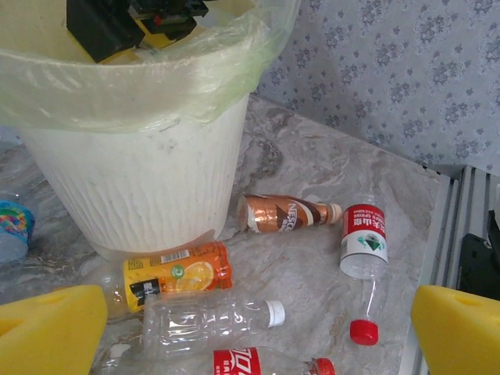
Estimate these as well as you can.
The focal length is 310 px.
Query: Would nudging the bottle at [184, 323] leftward in the camera's view give it more room from the red cap at [363, 331]? Answer in JSON.
Result: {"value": "yes"}
Query: To wedge a folded napkin into the gap between the red cap at [363, 331] and the bottle at [184, 323], which side of the bottle at [184, 323] should it go against, from the camera's view: right or left? Answer in JSON.
Result: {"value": "right"}
